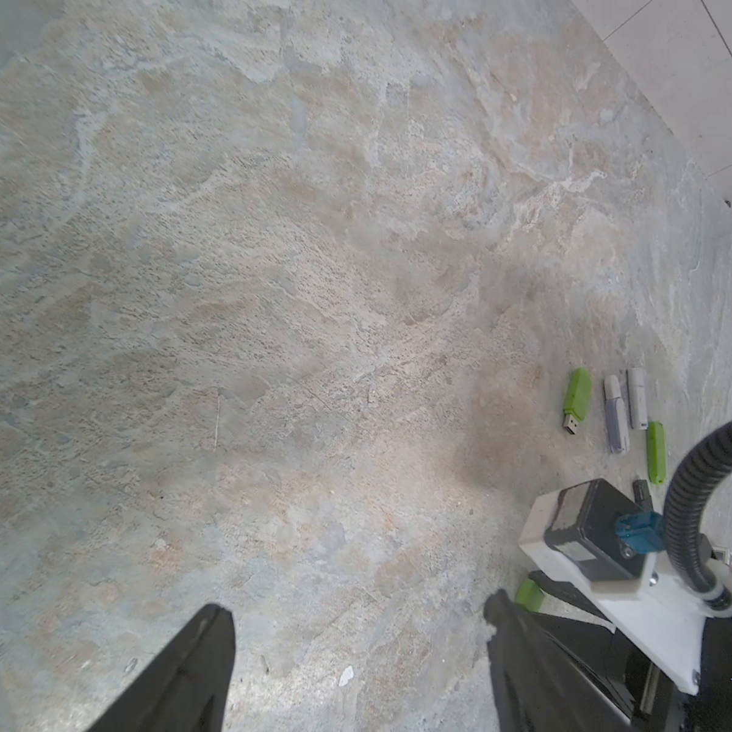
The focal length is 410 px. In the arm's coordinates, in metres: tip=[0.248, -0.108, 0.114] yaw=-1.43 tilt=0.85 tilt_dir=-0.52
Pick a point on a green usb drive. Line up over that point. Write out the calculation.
Green usb drive: at (577, 405)
Going straight down, the gripper lands at: (233, 543)
Offset right in the picture: about 0.269 m
Offset up in the picture: about 0.071 m
Picture right, in the arm's axes = (cos(yaw), sin(yaw)) = (cos(-1.43), sin(-1.43)) = (0.140, -0.990)
Picture up, in the arm's axes = (-sin(yaw), cos(yaw)) = (0.990, 0.140)
Move = offset right * picture right + offset up * picture up = 0.269 * (0.140, -0.990) + 0.071 * (0.990, 0.140) = (0.108, -0.256) m
Target = tip + move = (0.248, -0.108) + (0.108, -0.256) = (0.356, -0.364) m
Length of the move = sqrt(0.108^2 + (-0.256)^2) = 0.278 m
Lined up before the move (within 0.02 m)? 0.278 >= 0.02, so no
